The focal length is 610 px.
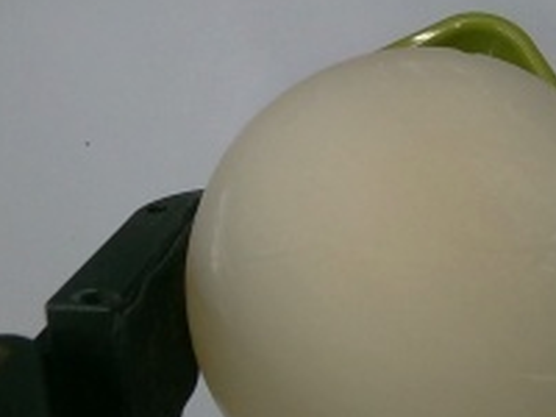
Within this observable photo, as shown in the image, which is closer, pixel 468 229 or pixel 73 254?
pixel 468 229

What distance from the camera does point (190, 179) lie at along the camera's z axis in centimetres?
23.2

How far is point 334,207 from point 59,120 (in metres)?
0.202

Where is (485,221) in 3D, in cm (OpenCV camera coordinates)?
(2.4, 0.1, 6.7)

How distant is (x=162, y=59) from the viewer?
249 mm

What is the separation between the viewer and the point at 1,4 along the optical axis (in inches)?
10.58

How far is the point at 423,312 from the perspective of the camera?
66 mm

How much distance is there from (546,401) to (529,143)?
3.0 centimetres

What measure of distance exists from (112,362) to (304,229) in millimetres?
25

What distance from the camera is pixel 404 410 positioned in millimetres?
67

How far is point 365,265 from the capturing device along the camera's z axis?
2.69 inches

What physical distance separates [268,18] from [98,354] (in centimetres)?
20.3

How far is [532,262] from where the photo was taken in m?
0.066

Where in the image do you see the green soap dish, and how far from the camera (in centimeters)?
(476, 31), 19.4 centimeters

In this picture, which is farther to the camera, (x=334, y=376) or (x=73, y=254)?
(x=73, y=254)

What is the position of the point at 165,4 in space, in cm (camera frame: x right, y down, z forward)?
(-4.6, -8.5, 25.6)

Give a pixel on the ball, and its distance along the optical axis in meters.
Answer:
(429, 279), 0.067 meters

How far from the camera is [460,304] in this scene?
2.59 inches
